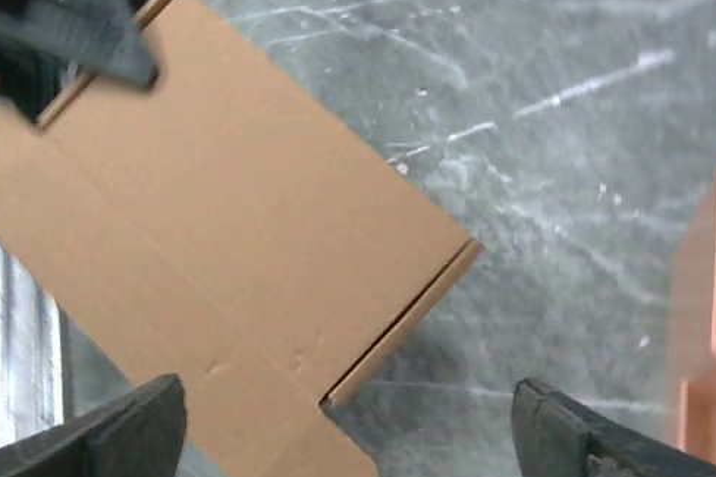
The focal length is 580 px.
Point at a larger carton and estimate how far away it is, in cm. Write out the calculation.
Pixel: (207, 220)
Opposite edges: (116, 362), (348, 130)
Size in the image = √((348 − 116)² + (362 − 130)²) = 328 px
Real size ≈ 13.7 cm
Depth = focal length × real size ÷ size in the image = 580 × 13.7 ÷ 328 = 24.2 cm
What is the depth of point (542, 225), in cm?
33.4
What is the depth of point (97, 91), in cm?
25.1
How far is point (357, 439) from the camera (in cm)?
32.3
